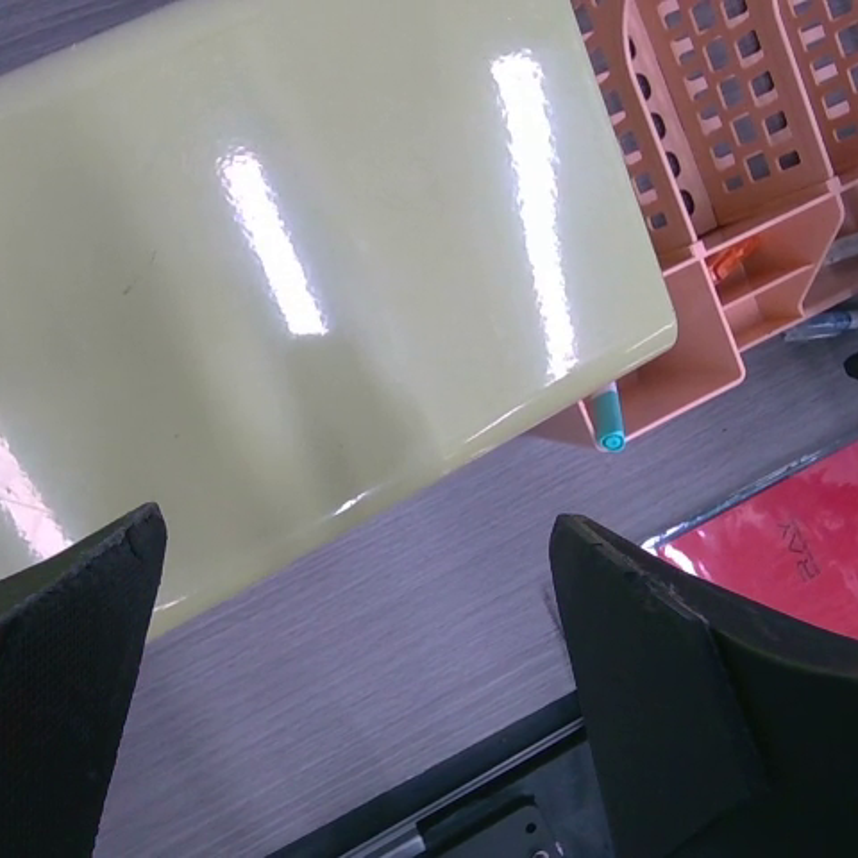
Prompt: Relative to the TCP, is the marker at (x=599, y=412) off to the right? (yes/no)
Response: yes

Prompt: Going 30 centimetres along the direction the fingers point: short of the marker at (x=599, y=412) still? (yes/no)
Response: no

